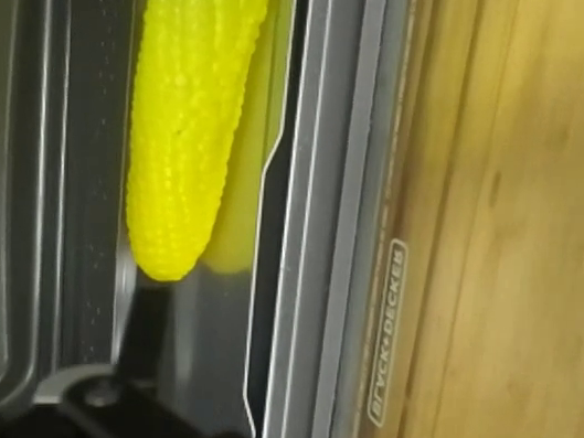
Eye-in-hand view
Order the surface at (292, 64) and the surface at (46, 341) by distance to the camera: which is closest?
=> The surface at (292, 64).
please estimate depth for the corn toy near (199, 92)
Measure in cm. No need to be exact.
=> 33 centimetres.
what is distance of the surface at (316, 35) to the camera
Measure in cm. No need to be exact.
=> 29 centimetres.
Please report the distance between the lens and the surface at (344, 59). Measure in cm. No need to be exact.
=> 29 centimetres.
Please report the distance between the lens and the surface at (315, 219). Measure in cm. No need to be exact.
=> 31 centimetres.
Estimate the distance from the camera to the surface at (549, 19). Measure in cm. No need to be exact.
=> 30 centimetres.
Check whether the distance from the camera to the surface at (434, 68) is below 70 centimetres.
=> Yes.
